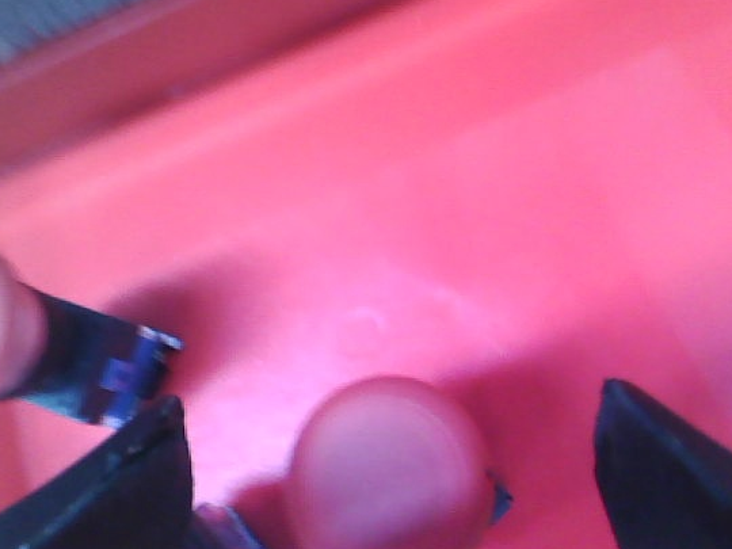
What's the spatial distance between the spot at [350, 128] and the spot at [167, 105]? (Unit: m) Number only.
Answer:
0.07
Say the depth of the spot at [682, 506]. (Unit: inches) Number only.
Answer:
3
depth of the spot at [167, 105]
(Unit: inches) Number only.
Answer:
9
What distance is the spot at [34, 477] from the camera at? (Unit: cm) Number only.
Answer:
21
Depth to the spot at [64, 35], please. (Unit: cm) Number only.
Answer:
19
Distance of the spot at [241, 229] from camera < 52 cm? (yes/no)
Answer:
yes
